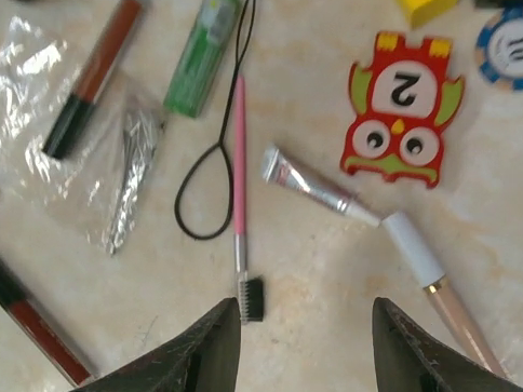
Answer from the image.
Operator: Relative to my fingertips, how far to the side is the block near column 425, row 1? Give it in cm.
Robot: 5.3 to the right
Operator: In gripper-forward terms, how far away is the block near column 425, row 1 from the tips? Give it in cm. Just the number.
Robot: 14.0
